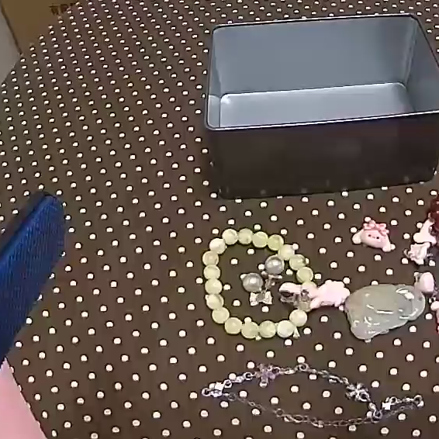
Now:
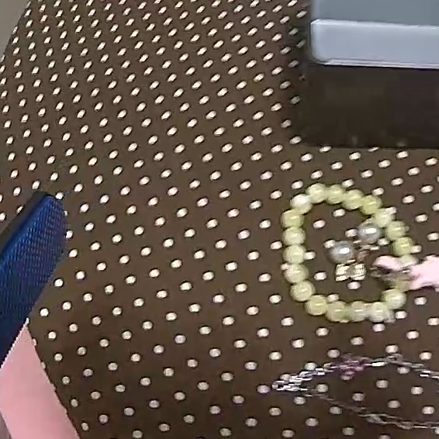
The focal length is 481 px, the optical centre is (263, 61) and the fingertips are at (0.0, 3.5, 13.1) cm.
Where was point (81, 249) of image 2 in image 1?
[45, 293]
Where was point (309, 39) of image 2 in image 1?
[207, 112]
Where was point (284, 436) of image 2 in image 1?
[214, 434]
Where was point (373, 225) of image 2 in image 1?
[278, 259]
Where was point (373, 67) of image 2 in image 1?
[264, 128]
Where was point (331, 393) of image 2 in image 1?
[251, 398]
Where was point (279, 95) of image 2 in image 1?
[200, 160]
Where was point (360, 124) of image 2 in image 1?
[266, 178]
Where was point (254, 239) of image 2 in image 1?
[181, 277]
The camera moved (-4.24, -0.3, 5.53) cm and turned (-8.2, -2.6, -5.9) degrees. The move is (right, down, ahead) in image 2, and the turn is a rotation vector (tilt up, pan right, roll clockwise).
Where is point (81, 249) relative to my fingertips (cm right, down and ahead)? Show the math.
In image 1: (45, 293)
Lens distortion: too large to triangulate
Depth by eye ~ 21.7 cm
Right of the camera ~ -9.2 cm
Down from the camera ~ 9.5 cm
Offset = (right, down, depth) - fingertips = (-9.2, 9.5, 21.7) - (0.0, 3.5, 13.1) = (-9.2, 6.0, 8.6) cm
Between the fingers? no
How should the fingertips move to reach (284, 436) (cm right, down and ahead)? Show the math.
In image 1: (214, 434)
Lens distortion: significant, but it mostly cancels in the depth
Corrected for the turn = (214, 434) rotated by (8.2, 2.6, 5.9) degrees = (208, 328)
Parallax in y = 328 - 436 = -108 px
Pixels from centre = 328 - 61 = 267 px
Depth = (focal length * move down - pixels from centre * move ahead) / parallax = (481 * (-0.3) - 267 * 5.53) / (-108) = (-144.3 - 1476.51) / (-108) = -1620.81 / (-108) = 15.0 cm
Right of the camera ~ 0.8 cm
Down from the camera ~ 15.1 cm
Offset = (right, down, depth) - fingertips = (0.8, 15.1, 15.0) - (0.0, 3.5, 13.1) = (0.8, 11.6, 1.9) cm
Between the fingers? no
